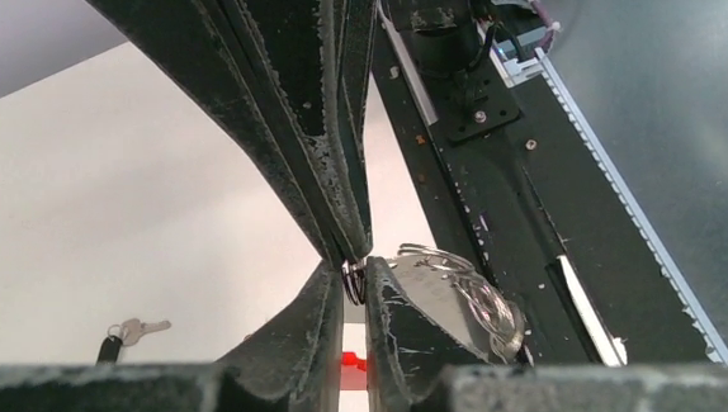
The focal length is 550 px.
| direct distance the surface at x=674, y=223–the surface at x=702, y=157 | 6.5 centimetres. |
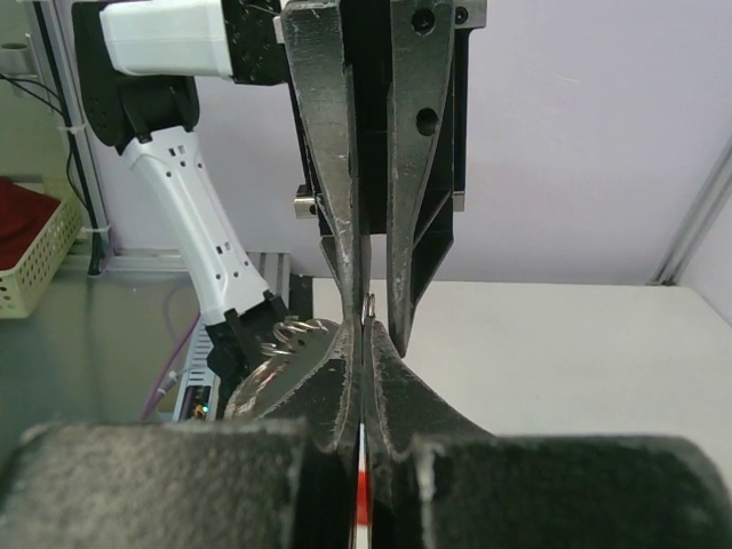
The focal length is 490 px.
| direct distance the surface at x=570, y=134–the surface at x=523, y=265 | 25.5 centimetres. |
